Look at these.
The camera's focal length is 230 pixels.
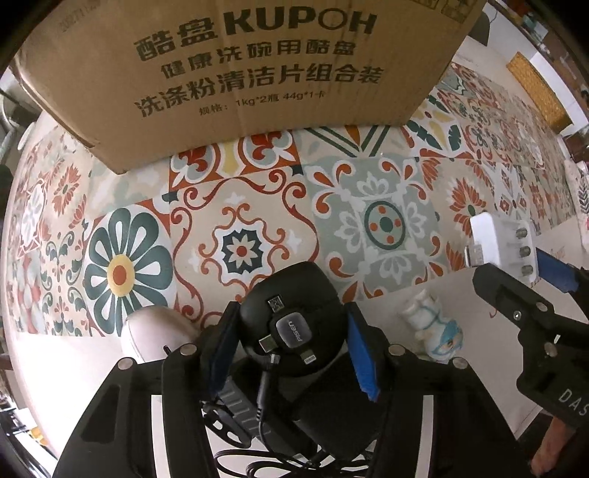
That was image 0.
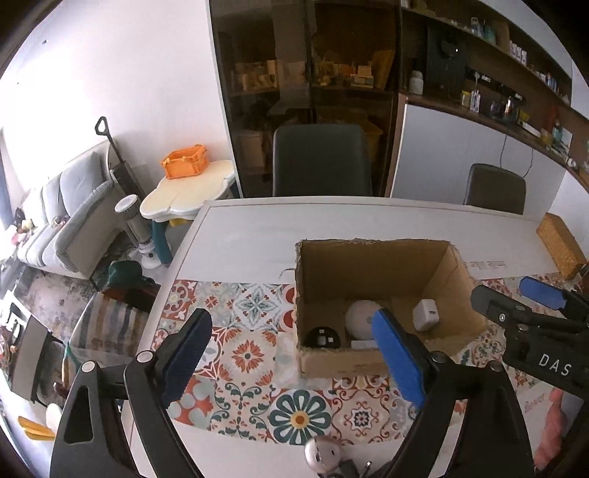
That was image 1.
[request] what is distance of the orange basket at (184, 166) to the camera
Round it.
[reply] approximately 127 cm
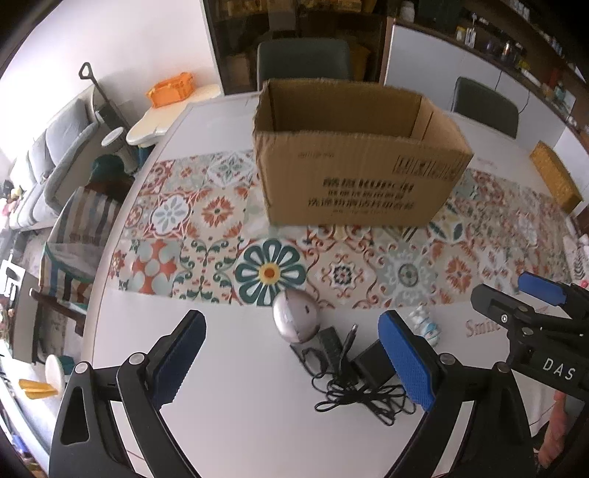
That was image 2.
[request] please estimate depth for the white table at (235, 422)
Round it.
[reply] approximately 20 cm
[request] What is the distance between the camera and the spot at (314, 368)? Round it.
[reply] approximately 23 cm
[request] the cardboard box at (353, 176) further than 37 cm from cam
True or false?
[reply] false
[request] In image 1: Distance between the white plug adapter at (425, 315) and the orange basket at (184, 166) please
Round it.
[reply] approximately 148 cm
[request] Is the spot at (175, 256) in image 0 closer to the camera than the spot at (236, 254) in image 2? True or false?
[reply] true
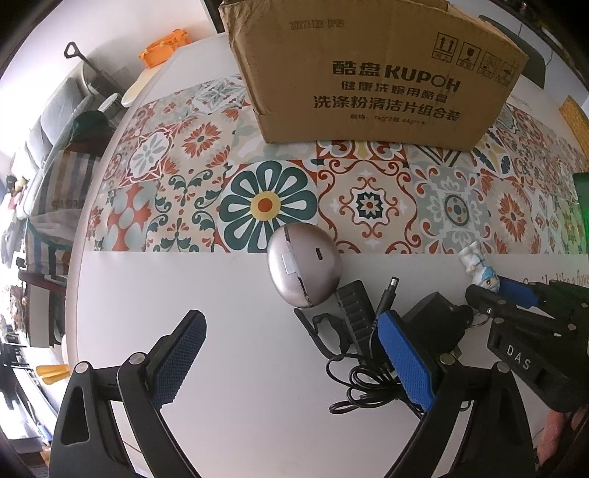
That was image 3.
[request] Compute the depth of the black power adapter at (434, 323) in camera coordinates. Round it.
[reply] approximately 13 cm
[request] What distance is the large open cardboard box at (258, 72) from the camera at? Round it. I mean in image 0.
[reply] approximately 9 cm
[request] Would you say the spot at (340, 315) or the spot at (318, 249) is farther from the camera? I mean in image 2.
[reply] the spot at (318, 249)
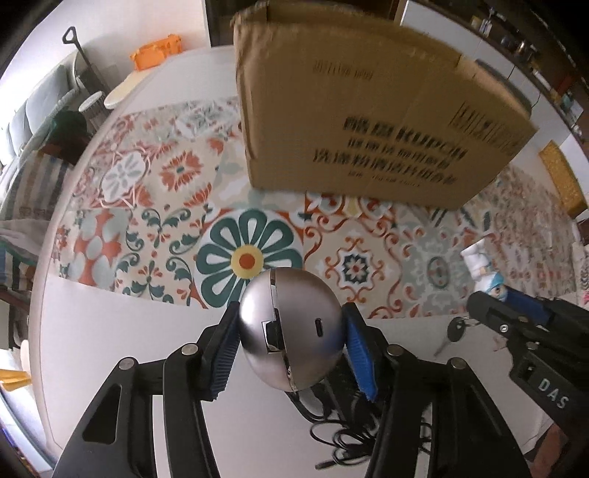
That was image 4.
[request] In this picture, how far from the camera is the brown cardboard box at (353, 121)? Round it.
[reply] approximately 12 cm
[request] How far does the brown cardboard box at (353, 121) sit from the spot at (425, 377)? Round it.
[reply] approximately 14 cm
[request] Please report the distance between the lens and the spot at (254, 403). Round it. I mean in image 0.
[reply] approximately 9 cm
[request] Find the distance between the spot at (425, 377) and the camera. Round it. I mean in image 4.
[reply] approximately 6 cm
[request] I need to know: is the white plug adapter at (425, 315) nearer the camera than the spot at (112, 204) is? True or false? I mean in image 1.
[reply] true
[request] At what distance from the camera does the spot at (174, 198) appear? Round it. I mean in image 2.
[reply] approximately 35 cm
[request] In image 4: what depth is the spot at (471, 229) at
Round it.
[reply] approximately 21 cm
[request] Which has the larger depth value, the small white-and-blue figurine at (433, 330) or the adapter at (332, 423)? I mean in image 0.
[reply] the small white-and-blue figurine
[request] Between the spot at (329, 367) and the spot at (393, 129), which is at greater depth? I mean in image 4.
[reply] the spot at (393, 129)
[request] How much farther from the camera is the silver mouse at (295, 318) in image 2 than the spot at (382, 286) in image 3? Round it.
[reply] 6 cm
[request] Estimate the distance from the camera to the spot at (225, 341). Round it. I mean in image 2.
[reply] approximately 25 cm
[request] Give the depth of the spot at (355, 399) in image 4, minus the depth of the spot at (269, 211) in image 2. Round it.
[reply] -16 cm
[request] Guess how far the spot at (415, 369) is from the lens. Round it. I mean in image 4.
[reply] approximately 6 cm
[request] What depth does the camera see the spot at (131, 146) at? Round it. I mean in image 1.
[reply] approximately 136 cm
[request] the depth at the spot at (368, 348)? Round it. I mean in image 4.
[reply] approximately 8 cm
